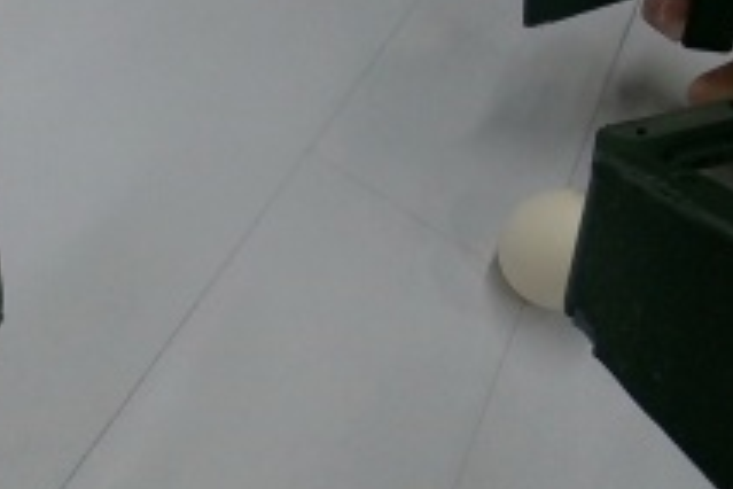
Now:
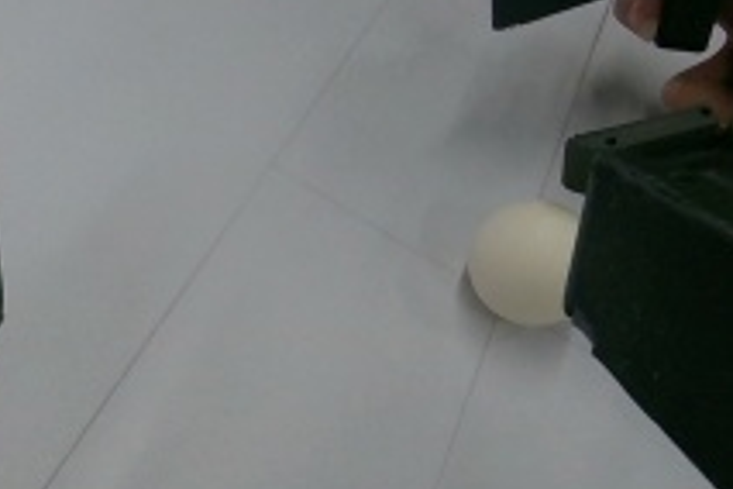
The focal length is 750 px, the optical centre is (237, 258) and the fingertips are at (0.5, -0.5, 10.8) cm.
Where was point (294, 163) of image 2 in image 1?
[325, 155]
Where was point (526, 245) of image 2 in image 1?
[554, 232]
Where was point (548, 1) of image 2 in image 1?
[578, 0]
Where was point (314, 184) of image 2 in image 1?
[348, 172]
